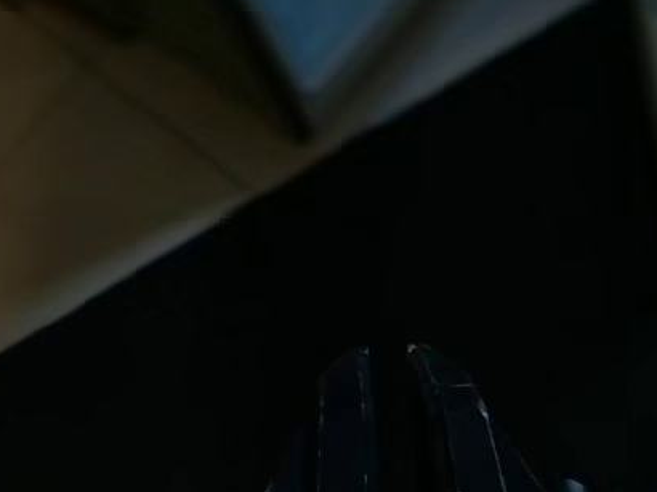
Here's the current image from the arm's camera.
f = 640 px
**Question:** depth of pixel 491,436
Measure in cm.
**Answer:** 7.7 cm

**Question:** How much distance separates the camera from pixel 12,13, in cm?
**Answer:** 88.2 cm

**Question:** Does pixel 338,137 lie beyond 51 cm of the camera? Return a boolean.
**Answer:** True

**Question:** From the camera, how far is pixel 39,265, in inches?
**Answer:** 31.4 in

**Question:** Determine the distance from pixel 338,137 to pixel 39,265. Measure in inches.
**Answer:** 16.1 in

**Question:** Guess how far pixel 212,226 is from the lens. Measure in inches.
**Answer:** 29.0 in

